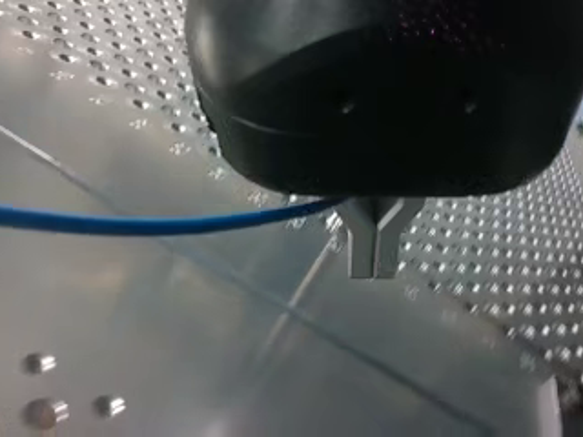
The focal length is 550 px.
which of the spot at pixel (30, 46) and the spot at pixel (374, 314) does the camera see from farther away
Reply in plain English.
The spot at pixel (30, 46) is deeper.
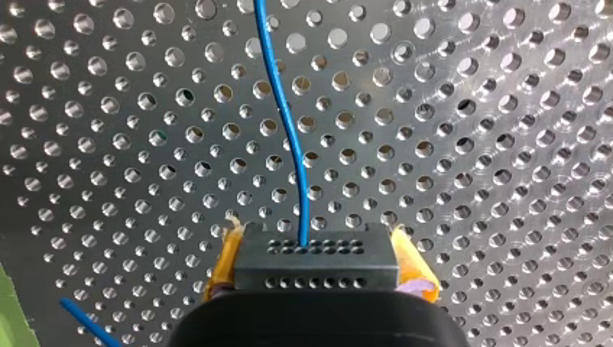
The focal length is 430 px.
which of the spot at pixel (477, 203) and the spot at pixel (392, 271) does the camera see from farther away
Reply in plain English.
The spot at pixel (477, 203) is deeper.
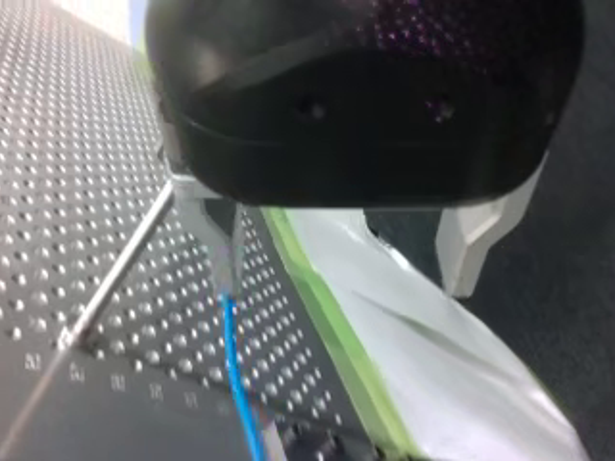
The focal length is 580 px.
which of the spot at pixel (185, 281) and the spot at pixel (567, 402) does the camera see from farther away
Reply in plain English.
The spot at pixel (567, 402) is deeper.
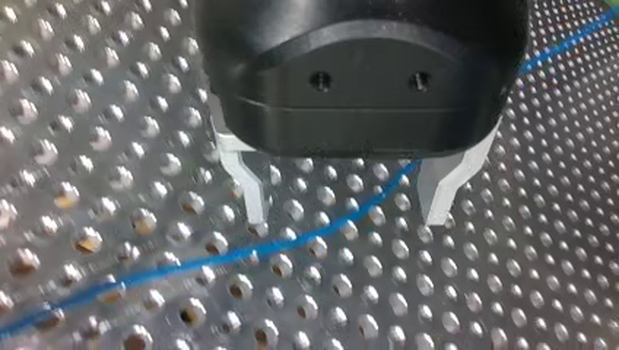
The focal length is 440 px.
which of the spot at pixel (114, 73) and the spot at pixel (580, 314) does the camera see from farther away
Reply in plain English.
The spot at pixel (580, 314) is deeper.
